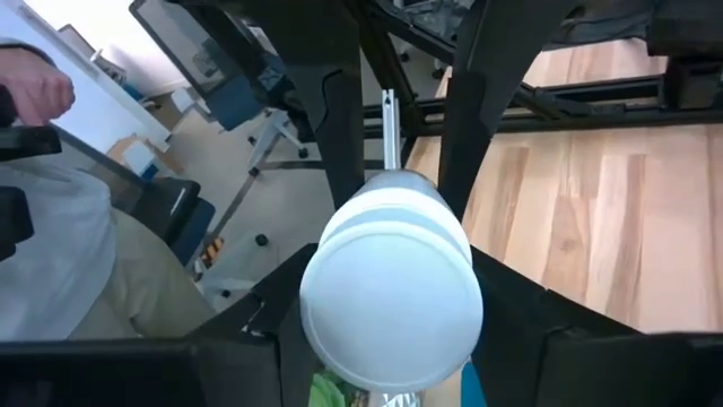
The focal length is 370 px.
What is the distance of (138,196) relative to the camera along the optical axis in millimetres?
1570

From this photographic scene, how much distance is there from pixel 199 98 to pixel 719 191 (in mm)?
2229

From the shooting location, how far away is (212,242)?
7.032 ft

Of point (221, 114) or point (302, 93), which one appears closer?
point (302, 93)

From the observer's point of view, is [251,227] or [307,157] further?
[307,157]

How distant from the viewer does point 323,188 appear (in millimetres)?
2015

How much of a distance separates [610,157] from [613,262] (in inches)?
5.80

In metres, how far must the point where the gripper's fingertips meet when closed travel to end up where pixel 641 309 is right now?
0.360

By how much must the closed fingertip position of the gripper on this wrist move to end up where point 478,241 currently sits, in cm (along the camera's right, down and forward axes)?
(14.1, 3.3, 35.9)

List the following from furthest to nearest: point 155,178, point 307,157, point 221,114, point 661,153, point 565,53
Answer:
point 307,157, point 221,114, point 155,178, point 565,53, point 661,153

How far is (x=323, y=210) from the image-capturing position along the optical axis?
1.904 meters

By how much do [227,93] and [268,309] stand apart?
221.3 centimetres

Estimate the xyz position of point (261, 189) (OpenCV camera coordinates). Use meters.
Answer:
(-0.610, -0.070, 2.287)

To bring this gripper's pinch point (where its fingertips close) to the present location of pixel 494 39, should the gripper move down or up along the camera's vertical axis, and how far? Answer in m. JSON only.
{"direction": "up", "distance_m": 0.057}

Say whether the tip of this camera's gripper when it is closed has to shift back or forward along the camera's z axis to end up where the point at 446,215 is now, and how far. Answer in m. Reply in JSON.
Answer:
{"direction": "back", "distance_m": 0.024}

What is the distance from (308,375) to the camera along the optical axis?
3.35 inches

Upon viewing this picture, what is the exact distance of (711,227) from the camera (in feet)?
1.179

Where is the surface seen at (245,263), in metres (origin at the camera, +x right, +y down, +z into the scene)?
(-0.597, 0.331, 1.923)

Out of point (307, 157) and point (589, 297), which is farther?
point (307, 157)

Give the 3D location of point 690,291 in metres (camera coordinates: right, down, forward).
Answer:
(0.307, 0.084, 0.337)

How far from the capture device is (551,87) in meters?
0.549

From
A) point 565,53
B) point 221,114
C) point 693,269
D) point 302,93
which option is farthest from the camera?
point 221,114

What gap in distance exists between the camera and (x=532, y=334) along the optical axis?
0.064m

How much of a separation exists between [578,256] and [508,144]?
203 millimetres

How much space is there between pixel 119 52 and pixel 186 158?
1.286 meters

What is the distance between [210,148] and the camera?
2948 millimetres

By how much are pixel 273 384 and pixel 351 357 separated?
0.071ft
